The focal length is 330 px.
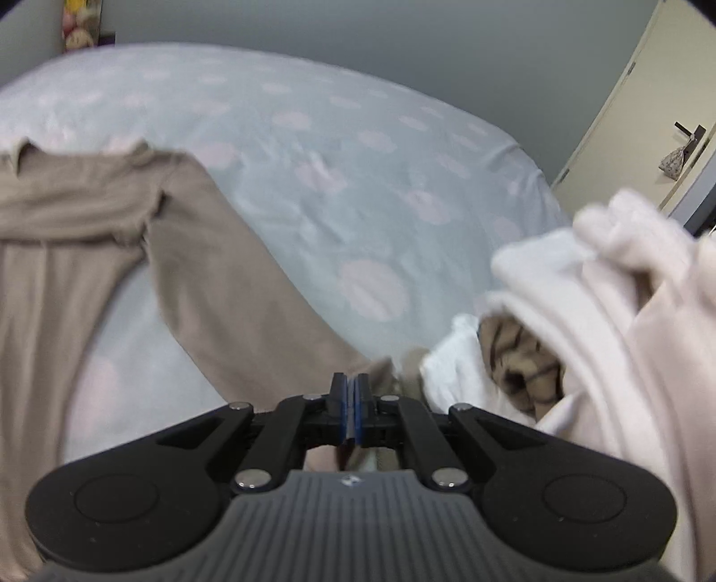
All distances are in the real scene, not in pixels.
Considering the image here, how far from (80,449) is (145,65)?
900mm

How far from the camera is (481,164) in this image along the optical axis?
2.111 feet

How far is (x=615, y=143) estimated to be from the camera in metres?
1.277

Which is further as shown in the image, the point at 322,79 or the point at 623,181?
the point at 623,181

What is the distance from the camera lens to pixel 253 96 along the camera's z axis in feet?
1.823

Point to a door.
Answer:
(649, 126)

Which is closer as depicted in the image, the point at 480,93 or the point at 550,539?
the point at 550,539

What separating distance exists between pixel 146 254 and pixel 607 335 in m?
0.341

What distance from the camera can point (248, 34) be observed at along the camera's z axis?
4.004ft

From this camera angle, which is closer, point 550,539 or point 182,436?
point 550,539

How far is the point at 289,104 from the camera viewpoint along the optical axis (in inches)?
22.20

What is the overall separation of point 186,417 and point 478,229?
0.440 metres

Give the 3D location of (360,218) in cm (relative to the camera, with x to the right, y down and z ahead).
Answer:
(1.3, -10.1, 39.5)

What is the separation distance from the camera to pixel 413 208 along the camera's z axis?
443 mm

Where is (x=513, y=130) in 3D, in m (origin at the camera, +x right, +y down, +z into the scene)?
(0.930, -0.984, 1.579)

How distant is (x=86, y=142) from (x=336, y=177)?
40.5 cm

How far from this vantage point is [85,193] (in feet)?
0.943

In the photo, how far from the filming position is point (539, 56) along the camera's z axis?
3.959ft
